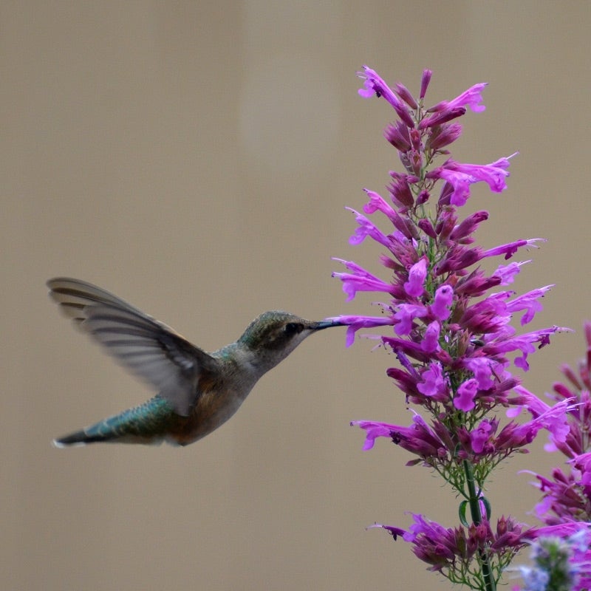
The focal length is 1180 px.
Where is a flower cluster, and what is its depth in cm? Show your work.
Location: (462, 545)
Opposite edges: (371, 526), (521, 547)
Size in the image = sqrt((521 - 371)**2 + (547 - 526)**2) = 151 px
True size ~ 3.7 cm
Depth = focal length * true size / size in the image = 1180 * 3.7 / 151 = 28.9 cm
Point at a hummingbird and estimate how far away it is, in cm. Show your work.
Location: (173, 366)
Opposite edges: (60, 308), (340, 323)
Size in the image = sqrt((340 - 60)**2 + (323 - 308)**2) = 280 px
True size ~ 8.2 cm
Depth = focal length * true size / size in the image = 1180 * 8.2 / 280 = 34.6 cm
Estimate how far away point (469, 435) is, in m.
0.28
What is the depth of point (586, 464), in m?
0.29
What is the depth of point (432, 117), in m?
0.30
